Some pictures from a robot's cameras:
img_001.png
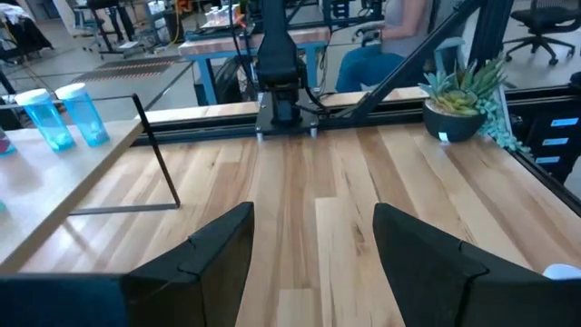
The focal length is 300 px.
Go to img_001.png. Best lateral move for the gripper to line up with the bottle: left.
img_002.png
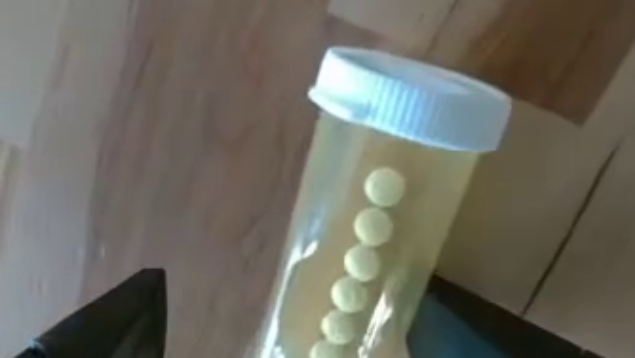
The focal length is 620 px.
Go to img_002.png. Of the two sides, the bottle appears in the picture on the right.
